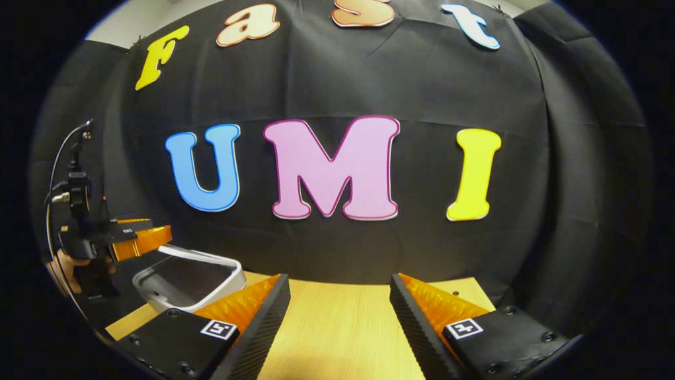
Query: Using depth, how far is the surface at 361,254 from the surface at 447,114? Report lengths in centimetres. Number only.
Result: 54.3
Query: I'd like the distance from the camera to the surface at 440,265. Report lengths in centimetres. Number only.
Result: 64.1
Query: Give me the range from the camera to the surface at 437,205. Report lengths in centimetres. Number only.
Result: 56.9
Query: Is the surface at 447,114 in front of the surface at 471,273, as seen from the camera? (Y/N)
Result: Y
Query: Please tell me the depth of the surface at 361,254 as seen from the camera. Report lengths in centimetres. Number only.
Result: 64.4
